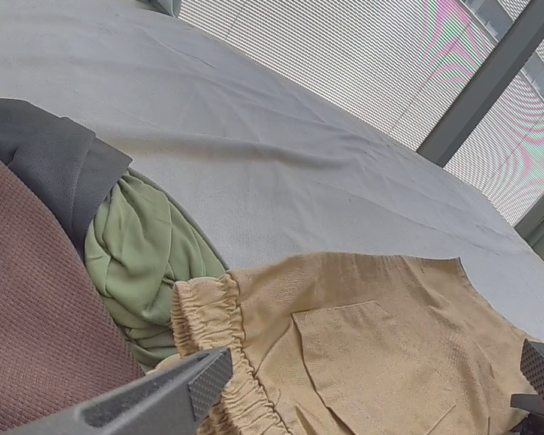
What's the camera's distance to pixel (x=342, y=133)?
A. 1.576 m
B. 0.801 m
B.

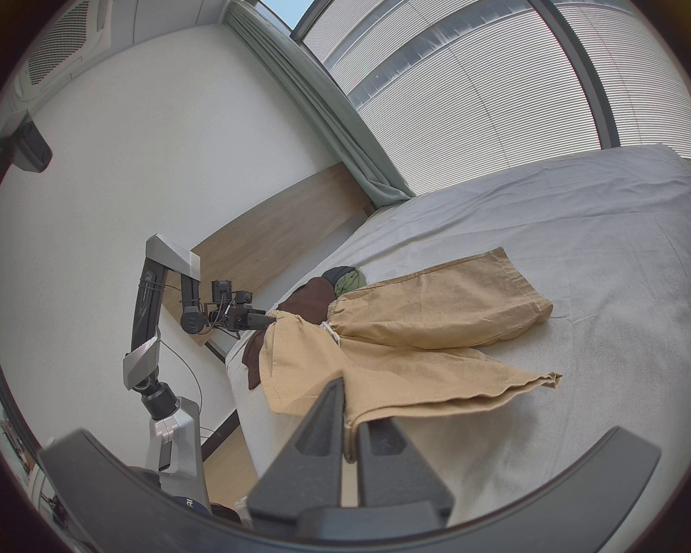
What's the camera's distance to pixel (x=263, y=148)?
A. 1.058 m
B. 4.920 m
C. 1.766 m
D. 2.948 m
A.

